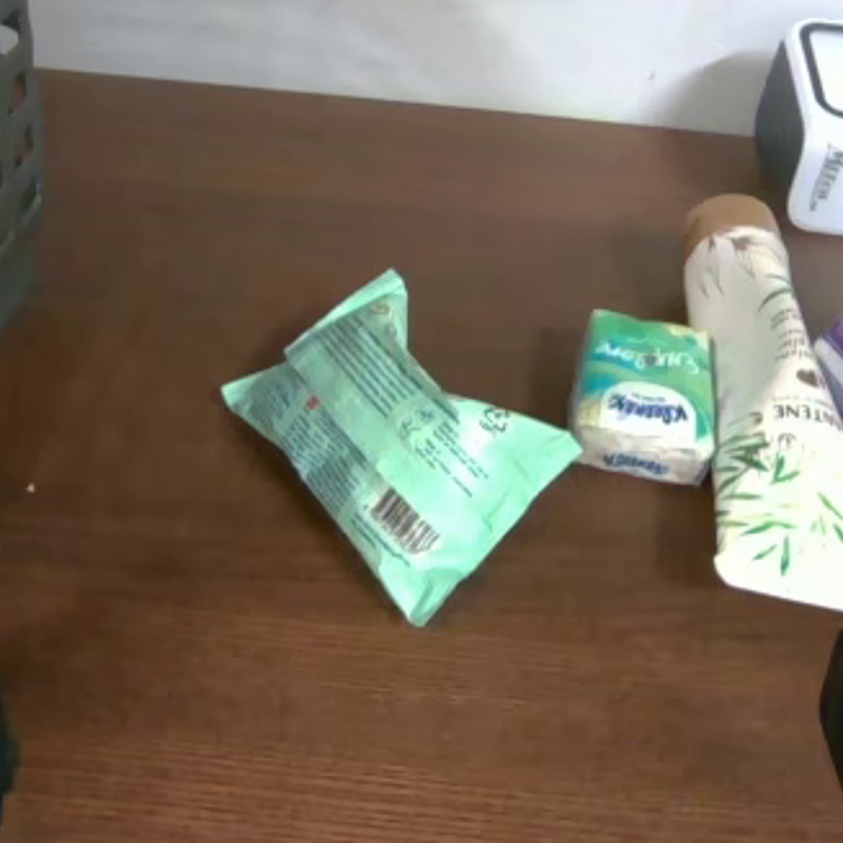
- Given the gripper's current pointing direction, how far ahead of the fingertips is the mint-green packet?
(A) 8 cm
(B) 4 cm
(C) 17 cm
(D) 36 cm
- (C)
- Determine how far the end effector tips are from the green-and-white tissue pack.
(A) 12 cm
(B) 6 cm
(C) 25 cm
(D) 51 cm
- (C)
